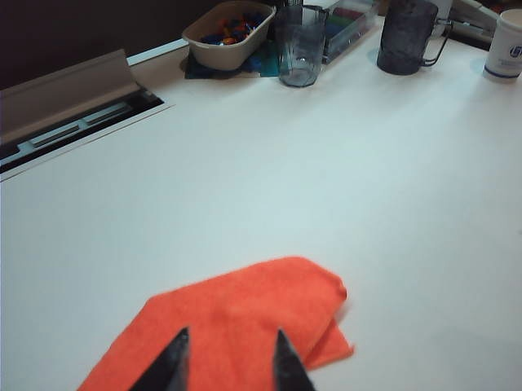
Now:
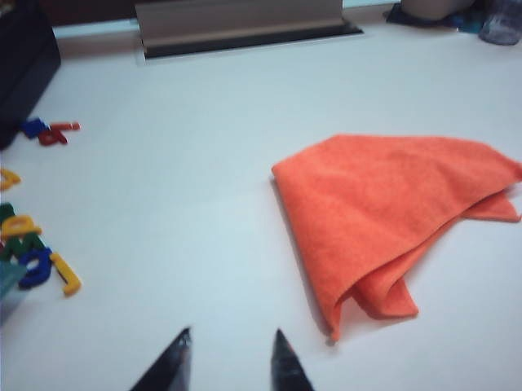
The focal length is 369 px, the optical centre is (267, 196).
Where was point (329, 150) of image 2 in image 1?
[142, 335]
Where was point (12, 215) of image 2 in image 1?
out of view
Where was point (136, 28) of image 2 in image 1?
out of view
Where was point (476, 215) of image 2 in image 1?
[313, 366]
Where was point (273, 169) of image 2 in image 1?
out of view
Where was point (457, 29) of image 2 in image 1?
[258, 74]
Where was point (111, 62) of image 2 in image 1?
out of view
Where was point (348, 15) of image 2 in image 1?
[141, 74]
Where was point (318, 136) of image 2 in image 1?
[131, 298]
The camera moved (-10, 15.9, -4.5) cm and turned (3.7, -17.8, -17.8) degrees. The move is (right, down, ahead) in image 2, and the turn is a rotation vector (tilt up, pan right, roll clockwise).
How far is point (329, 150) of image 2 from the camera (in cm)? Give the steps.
Same point in image 1: (142, 335)
Lens distortion: small
With the camera's turn undone = (142, 335) rotated by (-3.7, 17.8, 17.8) degrees = (220, 326)
Parallax in y = 326 - 150 = 176 px
Pixels from centre = 326 - 196 = 130 px
Depth = (focal length × move down - pixels from centre × move ahead) / parallax = (369 × 15.9 - 130 × (-4.5)) / 176 = (5867.1 - (-585)) / 176 = 6452.1 / 176 = 36.7 cm
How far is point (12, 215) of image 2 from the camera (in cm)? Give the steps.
Same point in image 1: out of view, so can't triangulate
Depth ≈ 32.0 cm
